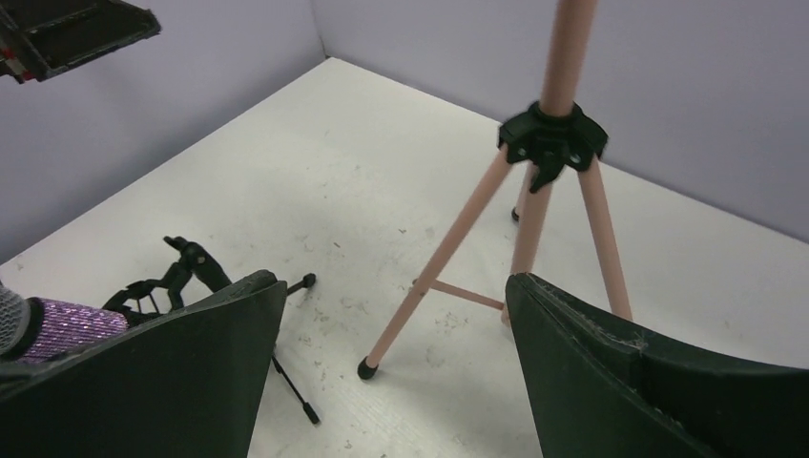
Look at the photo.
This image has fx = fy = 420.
remaining stroke from fingertips to the microphone located at (49, 326) (inches)	1.2
range to the black shock-mount tripod from gripper tips (inches)	9.8
lateral correction for the microphone located at (49, 326)	left
